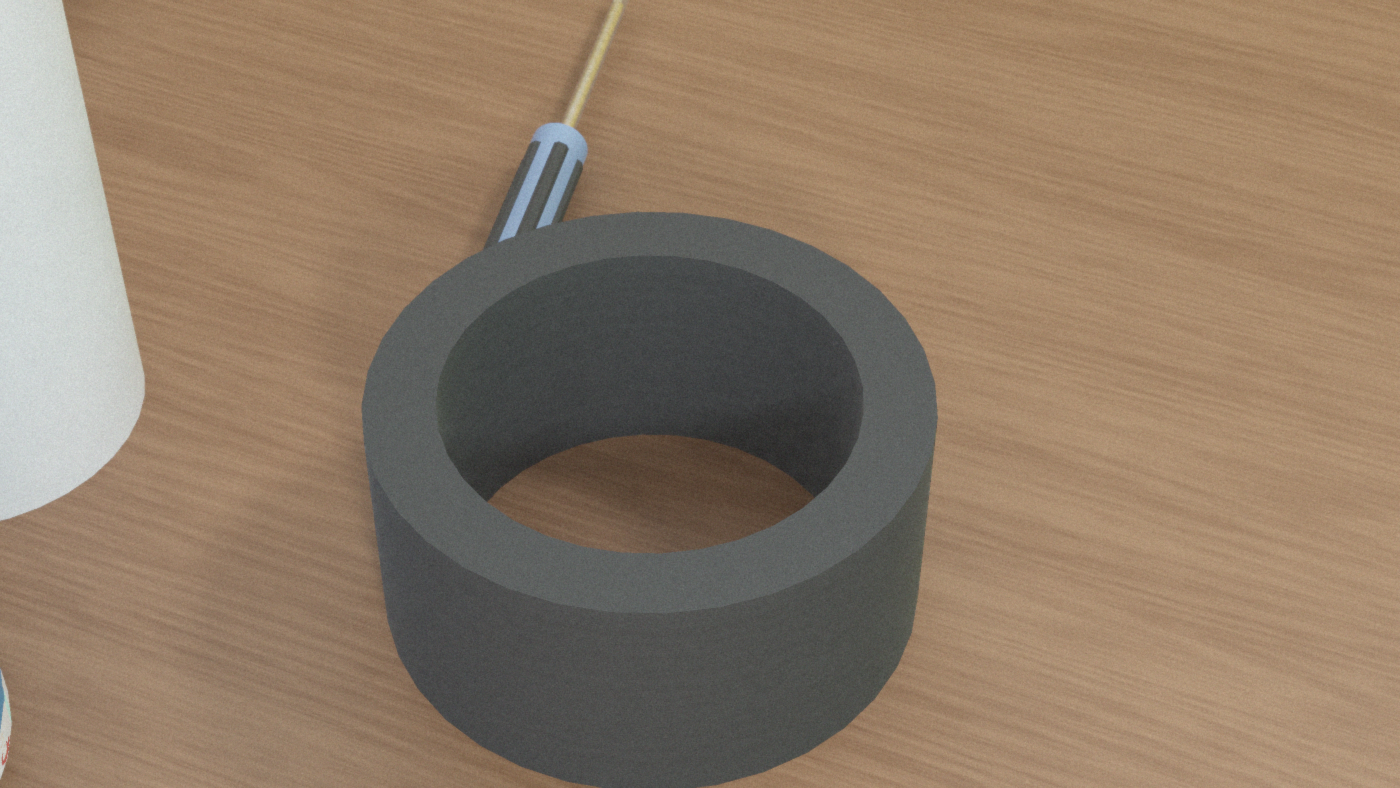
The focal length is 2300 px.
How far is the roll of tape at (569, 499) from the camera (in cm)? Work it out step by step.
Real span: about 9.6 cm
Edges: (371, 499), (928, 499)
Span in the image = 928 - 371 = 557 px
Depth = focal length * real span / span in the image = 2300 * 9.6 / 557 = 39.6 cm
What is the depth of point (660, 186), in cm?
52.8
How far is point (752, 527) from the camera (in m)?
0.452
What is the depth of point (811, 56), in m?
0.565
